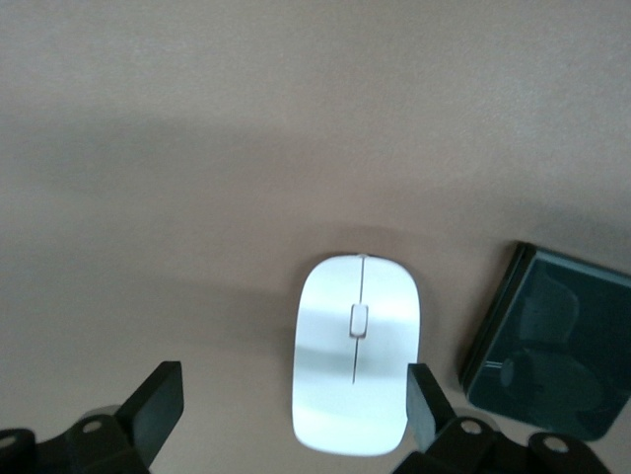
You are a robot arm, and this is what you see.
From the camera's viewpoint, the farther of the surface at (414, 411) and the surface at (419, 215) is the surface at (419, 215).
In the depth comparison of the surface at (235, 21) and the surface at (95, 460), the closer one is the surface at (95, 460).
Looking through the camera, the surface at (498, 272) is about 18 cm away.
Measured from the camera, the closer of the surface at (121, 237) and the surface at (274, 81) is the surface at (274, 81).
The Euclidean distance from the surface at (274, 81) to the surface at (419, 215) measures 9 cm.
